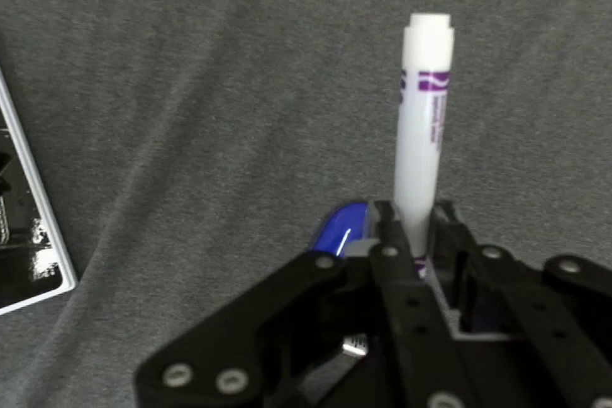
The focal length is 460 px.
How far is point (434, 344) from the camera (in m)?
0.084
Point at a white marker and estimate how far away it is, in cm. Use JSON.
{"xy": [428, 34], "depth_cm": 14.2}
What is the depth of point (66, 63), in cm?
32.8
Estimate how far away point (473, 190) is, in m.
0.373
